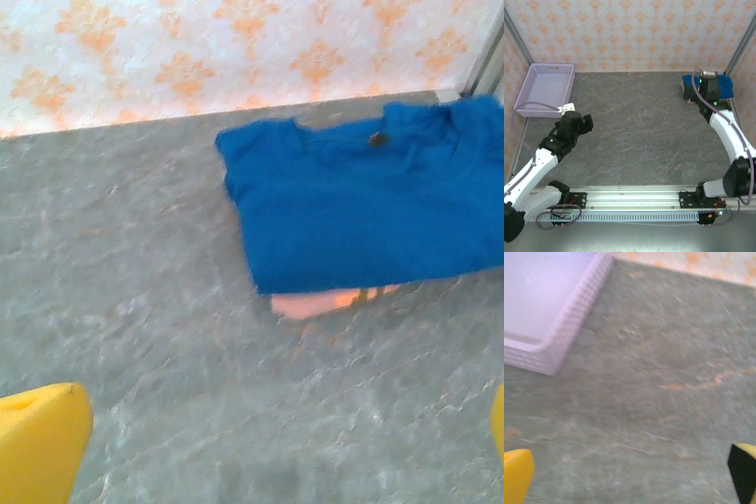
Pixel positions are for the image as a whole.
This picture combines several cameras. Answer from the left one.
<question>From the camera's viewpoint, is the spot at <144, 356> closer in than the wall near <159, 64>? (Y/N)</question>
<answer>Y.</answer>
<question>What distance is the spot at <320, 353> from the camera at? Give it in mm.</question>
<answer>About 322 millimetres.</answer>
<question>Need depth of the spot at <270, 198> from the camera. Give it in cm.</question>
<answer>About 29.1 centimetres.</answer>
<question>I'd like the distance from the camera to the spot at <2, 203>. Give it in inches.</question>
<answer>About 16.2 inches.</answer>
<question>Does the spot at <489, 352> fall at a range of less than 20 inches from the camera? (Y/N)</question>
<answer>Y.</answer>
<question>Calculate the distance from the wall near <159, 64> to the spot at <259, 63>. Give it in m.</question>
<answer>About 0.101 metres.</answer>
